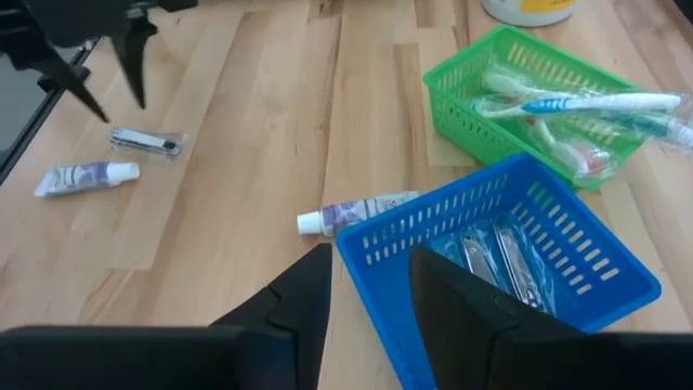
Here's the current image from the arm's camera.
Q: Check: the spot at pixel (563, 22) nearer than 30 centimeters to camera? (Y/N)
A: N.
